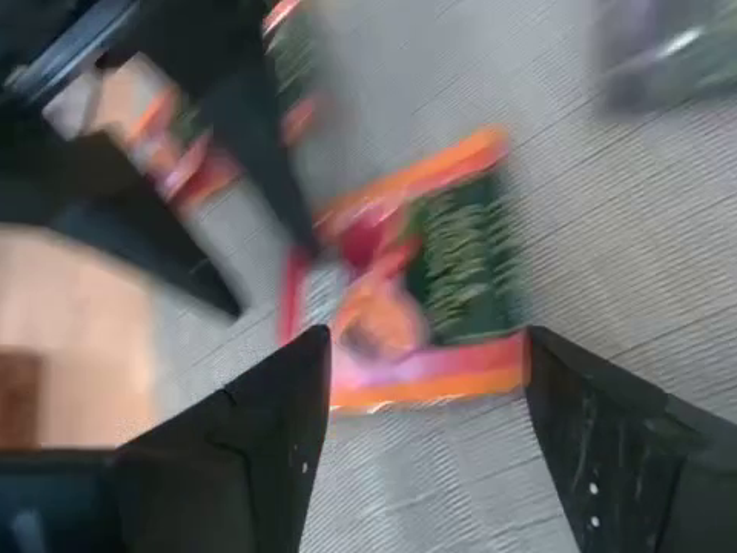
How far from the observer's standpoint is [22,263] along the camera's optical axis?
308 millimetres

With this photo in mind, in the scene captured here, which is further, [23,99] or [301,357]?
[23,99]

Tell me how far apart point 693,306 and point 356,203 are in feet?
0.289

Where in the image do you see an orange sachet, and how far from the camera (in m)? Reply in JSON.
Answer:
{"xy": [424, 292], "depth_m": 0.123}

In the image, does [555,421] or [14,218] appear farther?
[14,218]

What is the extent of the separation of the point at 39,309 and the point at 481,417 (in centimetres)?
26.3

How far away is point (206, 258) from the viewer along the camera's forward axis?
0.143 metres

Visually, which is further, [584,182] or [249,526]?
[584,182]

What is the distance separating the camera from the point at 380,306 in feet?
0.427

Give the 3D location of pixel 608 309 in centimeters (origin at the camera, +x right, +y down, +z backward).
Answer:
(4.9, 0.7, -10.0)

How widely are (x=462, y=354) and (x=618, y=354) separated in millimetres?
33

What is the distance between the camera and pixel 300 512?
8.5 cm

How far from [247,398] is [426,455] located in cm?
6.0

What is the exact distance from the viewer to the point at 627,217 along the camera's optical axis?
102mm

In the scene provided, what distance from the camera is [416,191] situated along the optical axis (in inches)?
5.20

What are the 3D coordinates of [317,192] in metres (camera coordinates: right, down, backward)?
(-0.016, -0.027, -0.160)

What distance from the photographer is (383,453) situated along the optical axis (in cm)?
12.5

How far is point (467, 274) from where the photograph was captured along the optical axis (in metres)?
0.118
